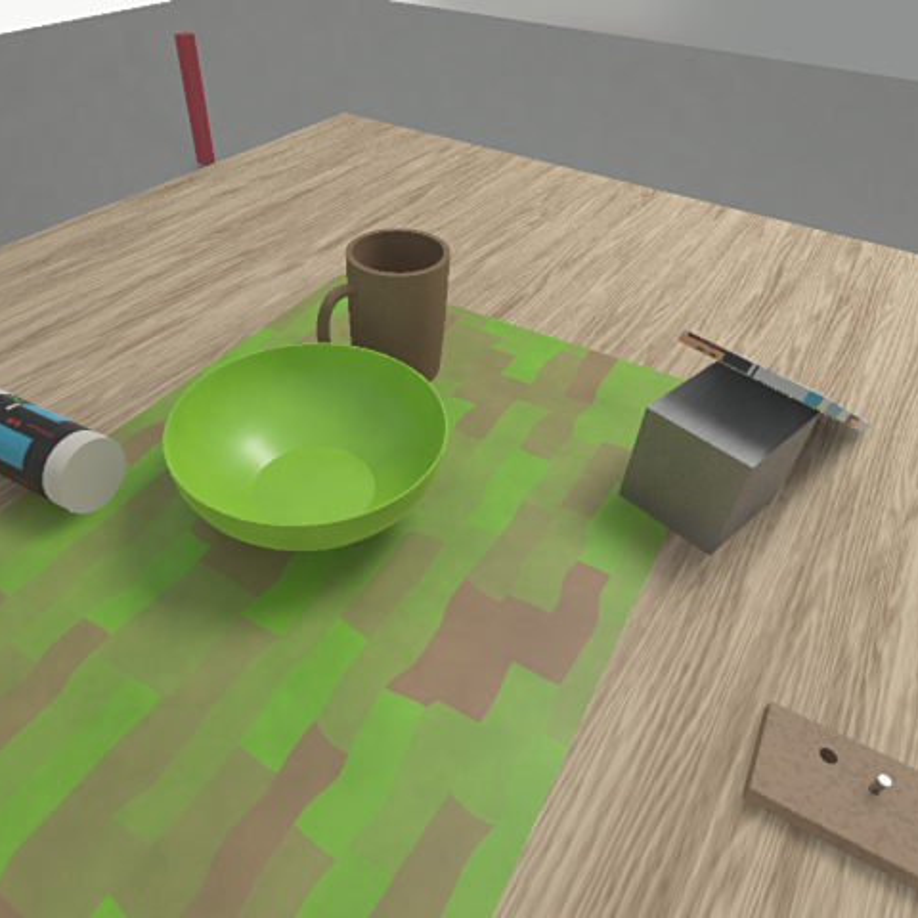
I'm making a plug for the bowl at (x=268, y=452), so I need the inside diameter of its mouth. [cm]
around 17.5 centimetres

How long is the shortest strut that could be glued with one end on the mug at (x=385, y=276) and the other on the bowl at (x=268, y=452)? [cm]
around 1.9 centimetres

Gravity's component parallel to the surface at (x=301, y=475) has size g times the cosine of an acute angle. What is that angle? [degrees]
around 90°

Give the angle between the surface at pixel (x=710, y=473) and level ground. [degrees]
around 90°

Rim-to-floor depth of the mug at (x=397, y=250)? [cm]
around 10.1 centimetres

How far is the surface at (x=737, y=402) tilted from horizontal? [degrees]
around 0°

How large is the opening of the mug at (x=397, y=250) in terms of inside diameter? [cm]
around 7.0 centimetres

